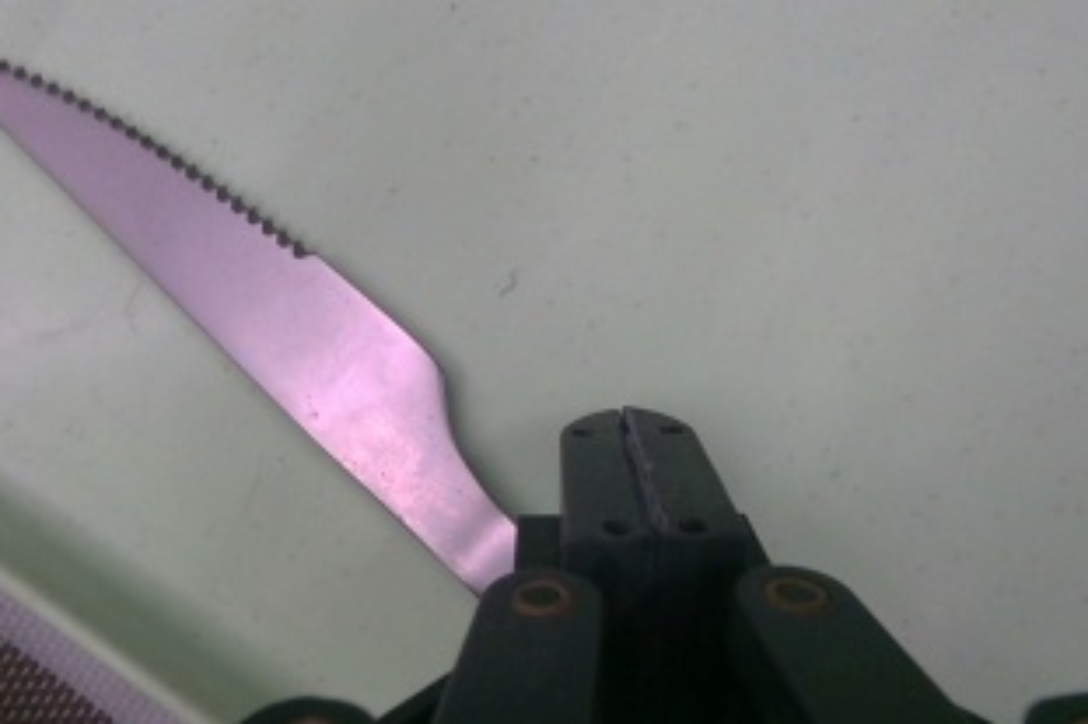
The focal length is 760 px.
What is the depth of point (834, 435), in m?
0.110
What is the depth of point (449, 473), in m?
0.113
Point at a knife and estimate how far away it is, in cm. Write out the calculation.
Position in the image: (274, 323)
Edges: (201, 327), (292, 235)
Span in pixels = √((292 - 201)² + (327 - 235)²) = 129 px
True span ≈ 2.0 cm
Depth = focal length · true span / span in pixels = 760 · 2.0 / 129 = 11.8 cm
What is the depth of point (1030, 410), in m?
0.108
